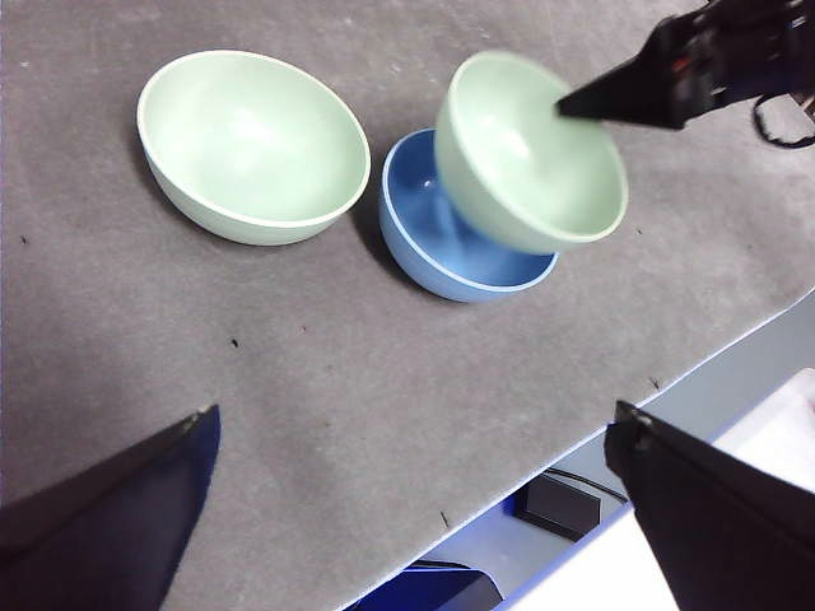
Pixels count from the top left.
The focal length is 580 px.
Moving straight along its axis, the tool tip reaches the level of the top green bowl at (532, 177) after 0.320 m.
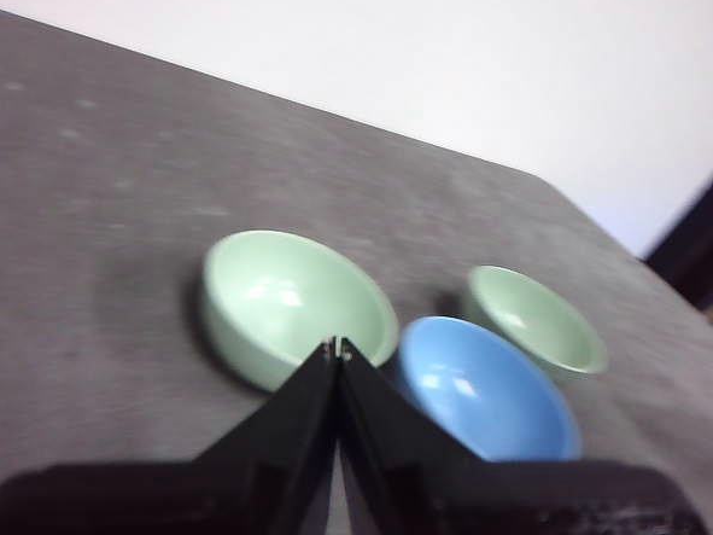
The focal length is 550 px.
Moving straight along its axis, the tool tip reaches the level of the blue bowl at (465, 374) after 0.266 m.
